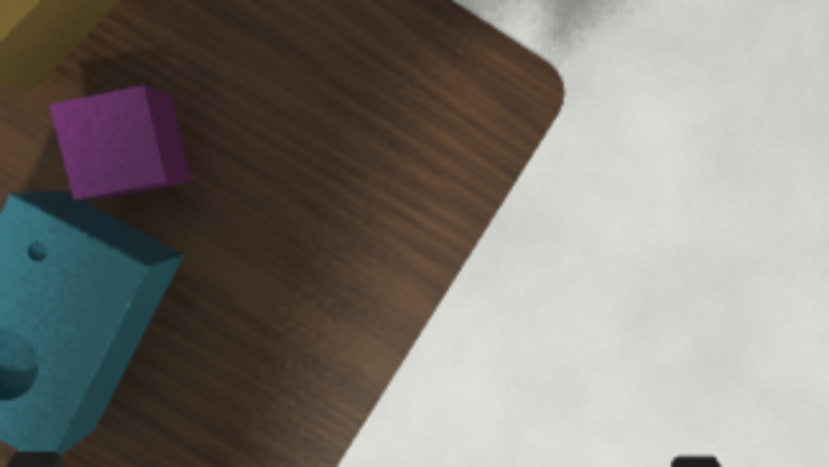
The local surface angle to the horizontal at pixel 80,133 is 0 deg.
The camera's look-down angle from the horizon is 86 deg.
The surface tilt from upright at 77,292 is 90 deg.
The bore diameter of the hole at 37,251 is 0.6 centimetres.
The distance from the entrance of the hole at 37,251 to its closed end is 0.3 centimetres.
